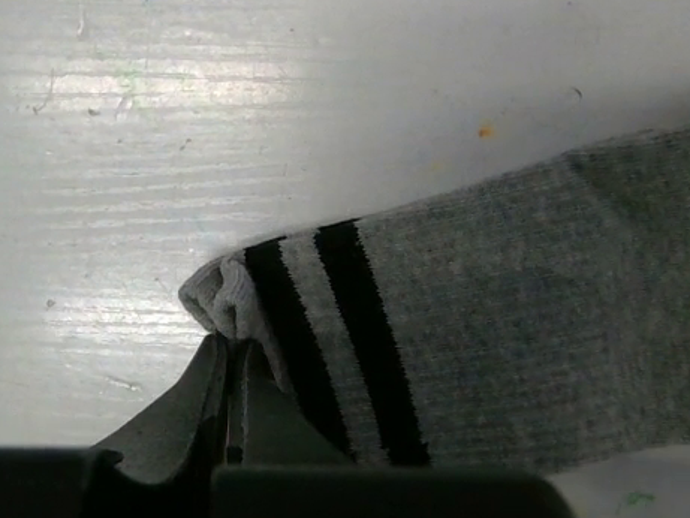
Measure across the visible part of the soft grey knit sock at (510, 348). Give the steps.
Physical size ≈ 7.5 cm
Edge pixels: (461, 192), (549, 470)
Apparent size = √((549 − 461)² + (470 − 192)²) = 292 px
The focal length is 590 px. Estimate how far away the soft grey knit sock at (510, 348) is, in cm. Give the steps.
Depth = focal length × physical size / apparent size = 590 × 7.5 / 292 = 15.2 cm
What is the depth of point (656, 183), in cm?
13.3
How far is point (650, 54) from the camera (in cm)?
13.1
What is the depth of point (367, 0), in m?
0.138
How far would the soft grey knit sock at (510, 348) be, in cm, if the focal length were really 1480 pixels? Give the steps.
Depth = focal length × physical size / apparent size = 1480 × 7.5 / 292 = 38.0 cm
